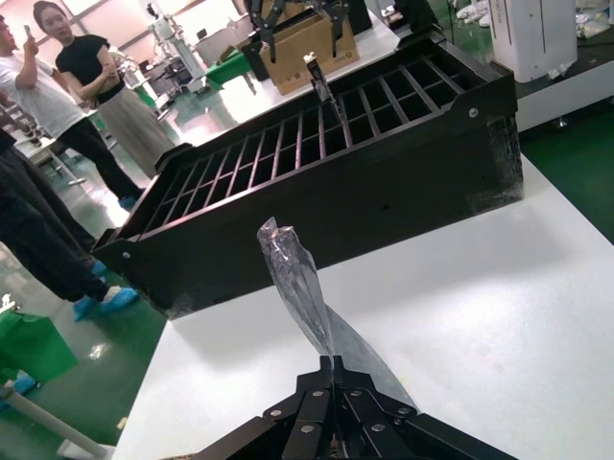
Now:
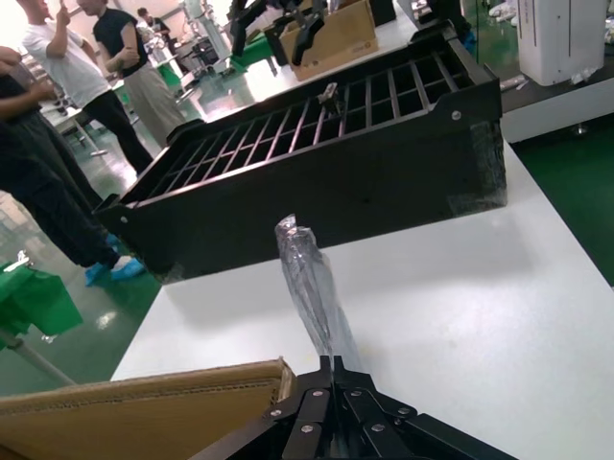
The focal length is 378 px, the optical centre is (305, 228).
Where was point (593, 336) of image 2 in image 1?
out of view
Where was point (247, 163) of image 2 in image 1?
[252, 183]
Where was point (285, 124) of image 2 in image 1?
[282, 139]
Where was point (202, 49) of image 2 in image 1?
[175, 69]
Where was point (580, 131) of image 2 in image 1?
[562, 124]
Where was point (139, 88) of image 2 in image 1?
[119, 113]
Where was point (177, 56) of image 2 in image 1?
[149, 78]
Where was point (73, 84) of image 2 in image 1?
[46, 114]
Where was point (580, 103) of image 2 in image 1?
[559, 96]
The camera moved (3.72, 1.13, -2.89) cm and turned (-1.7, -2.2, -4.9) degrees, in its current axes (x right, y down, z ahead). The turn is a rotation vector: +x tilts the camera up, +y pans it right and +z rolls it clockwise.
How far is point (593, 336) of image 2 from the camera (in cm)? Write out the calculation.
Same point in image 1: out of view, so can't triangulate
Estimated depth ≈ 31.7 cm
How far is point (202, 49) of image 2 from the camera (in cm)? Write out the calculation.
Same point in image 1: (175, 69)
Lens distortion: small
Without the rotation = (175, 69) rotated by (1.7, 2.2, 4.9) degrees = (204, 48)
Disparity in x = 204 - 202 = 2 px, too small to triangulate
Estimated depth ≈ 701.8 cm
